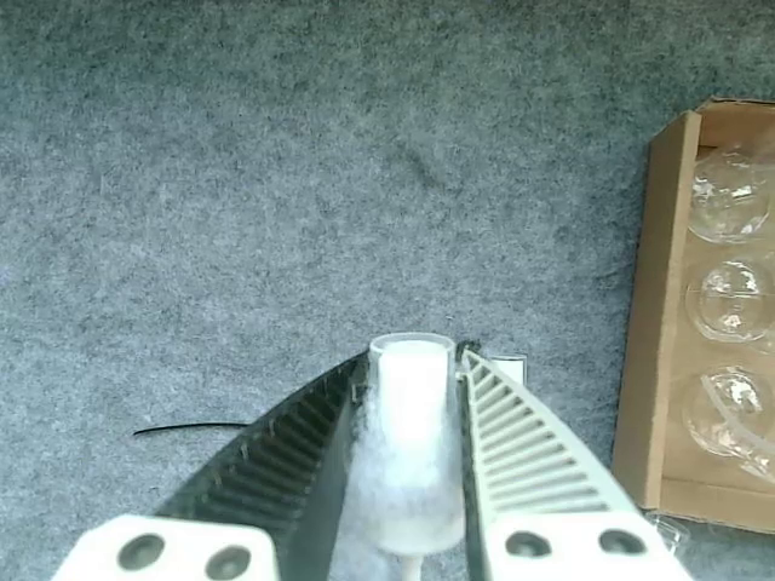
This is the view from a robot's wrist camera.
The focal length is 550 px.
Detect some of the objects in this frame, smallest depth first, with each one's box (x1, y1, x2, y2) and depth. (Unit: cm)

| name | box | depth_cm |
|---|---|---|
| brown cardboard box | [613, 99, 775, 533] | 20.4 |
| small clear plastic piece | [689, 131, 775, 245] | 23.5 |
| small white rectangular object | [488, 355, 527, 386] | 23.6 |
| small clear plastic piece | [685, 257, 775, 344] | 23.8 |
| small clear plastic piece | [682, 366, 775, 484] | 23.9 |
| small clear plastic piece | [644, 512, 691, 558] | 23.9 |

